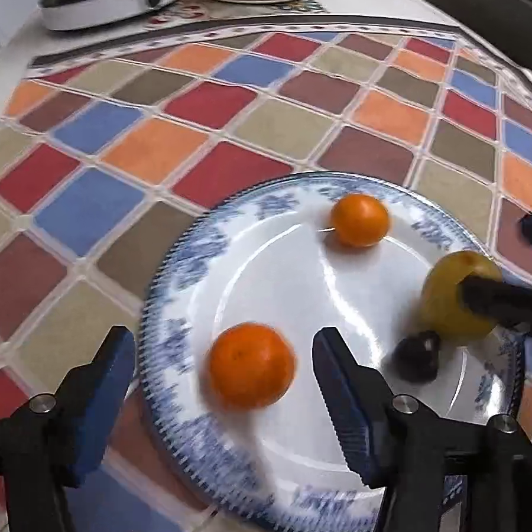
Input: the large orange @ [252, 363], width
A rough figure will do.
Output: Probably around 4 cm.
Input: Which is further off, the large orange @ [252, 363] or the bright orange fruit @ [360, 222]?
Output: The bright orange fruit, it's more distant.
